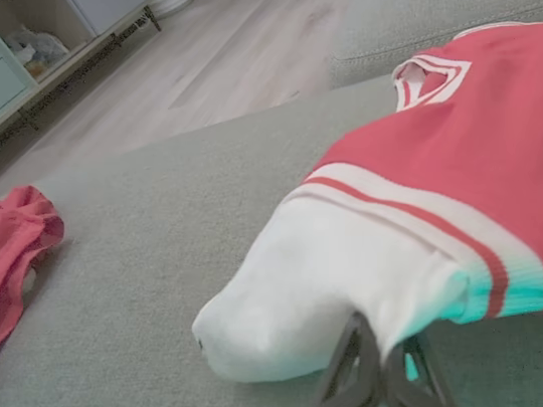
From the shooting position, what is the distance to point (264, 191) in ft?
0.98

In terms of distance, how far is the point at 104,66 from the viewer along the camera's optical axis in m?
2.97

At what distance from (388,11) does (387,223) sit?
1.660 feet

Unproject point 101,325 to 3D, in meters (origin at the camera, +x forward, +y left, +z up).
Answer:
(0.273, 0.087, -0.064)

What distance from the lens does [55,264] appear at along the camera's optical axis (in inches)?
14.07

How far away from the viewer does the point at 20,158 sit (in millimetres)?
2301

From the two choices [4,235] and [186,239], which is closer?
[186,239]

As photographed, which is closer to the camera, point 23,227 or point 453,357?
point 453,357

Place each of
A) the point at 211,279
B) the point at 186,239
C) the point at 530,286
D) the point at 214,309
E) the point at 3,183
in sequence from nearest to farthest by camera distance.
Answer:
the point at 530,286, the point at 214,309, the point at 211,279, the point at 186,239, the point at 3,183

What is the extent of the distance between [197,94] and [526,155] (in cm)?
181.0

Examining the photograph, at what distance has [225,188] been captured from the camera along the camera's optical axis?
32.7cm

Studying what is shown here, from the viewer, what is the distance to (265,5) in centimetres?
250.7

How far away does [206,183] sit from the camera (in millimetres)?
350

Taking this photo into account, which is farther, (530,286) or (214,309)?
(214,309)

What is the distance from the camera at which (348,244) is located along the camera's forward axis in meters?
0.13

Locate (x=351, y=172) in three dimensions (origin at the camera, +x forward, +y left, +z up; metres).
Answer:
(0.156, -0.025, 0.010)

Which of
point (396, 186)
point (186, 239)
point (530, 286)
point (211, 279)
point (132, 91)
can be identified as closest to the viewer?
point (530, 286)

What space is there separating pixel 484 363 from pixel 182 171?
0.29 m

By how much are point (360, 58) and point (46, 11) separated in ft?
8.21

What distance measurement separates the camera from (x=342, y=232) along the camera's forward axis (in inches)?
5.19

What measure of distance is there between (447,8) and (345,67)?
0.411 ft

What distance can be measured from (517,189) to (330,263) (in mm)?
59

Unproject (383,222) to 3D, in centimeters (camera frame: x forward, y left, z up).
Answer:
(12.5, -2.8, -0.5)
